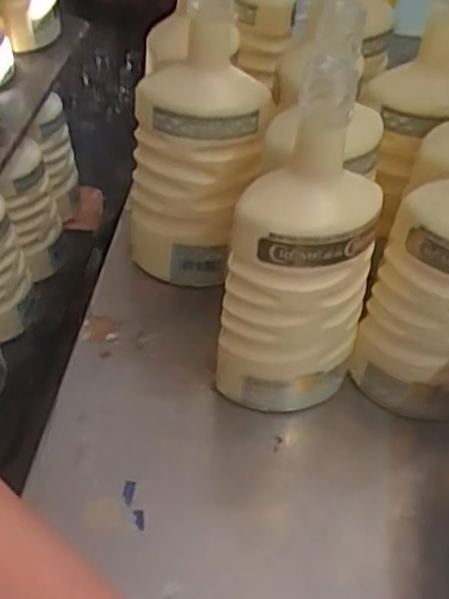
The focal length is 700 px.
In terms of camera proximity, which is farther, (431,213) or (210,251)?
(210,251)

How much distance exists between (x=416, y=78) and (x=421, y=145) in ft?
0.159

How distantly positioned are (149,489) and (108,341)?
131 mm

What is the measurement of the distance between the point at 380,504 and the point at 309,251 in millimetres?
197

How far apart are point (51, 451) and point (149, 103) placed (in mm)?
252

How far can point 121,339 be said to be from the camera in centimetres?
56.4

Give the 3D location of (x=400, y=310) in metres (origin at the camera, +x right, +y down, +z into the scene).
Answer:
(0.123, 0.008, 0.485)

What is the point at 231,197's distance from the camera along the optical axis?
55.8 cm

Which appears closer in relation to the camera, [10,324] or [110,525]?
[110,525]

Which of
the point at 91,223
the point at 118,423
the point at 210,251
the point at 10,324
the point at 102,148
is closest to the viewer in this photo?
the point at 118,423

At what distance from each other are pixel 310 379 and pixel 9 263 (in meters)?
0.451

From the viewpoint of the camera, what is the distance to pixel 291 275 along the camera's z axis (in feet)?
1.447

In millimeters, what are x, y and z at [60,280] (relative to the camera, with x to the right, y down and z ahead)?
(-225, -25, 980)

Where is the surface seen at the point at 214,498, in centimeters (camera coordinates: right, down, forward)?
(-0.7, 13.9, 48.4)

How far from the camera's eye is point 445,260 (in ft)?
1.447

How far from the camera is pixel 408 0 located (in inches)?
32.72

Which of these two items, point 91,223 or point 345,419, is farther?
point 91,223

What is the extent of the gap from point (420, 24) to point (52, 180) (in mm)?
496

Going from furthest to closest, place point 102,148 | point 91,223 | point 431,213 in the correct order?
point 102,148 → point 91,223 → point 431,213

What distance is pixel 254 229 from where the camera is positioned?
41.9cm

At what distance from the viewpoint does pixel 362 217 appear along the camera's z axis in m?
0.433

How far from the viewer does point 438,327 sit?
0.472m

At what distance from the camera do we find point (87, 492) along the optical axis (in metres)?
0.474
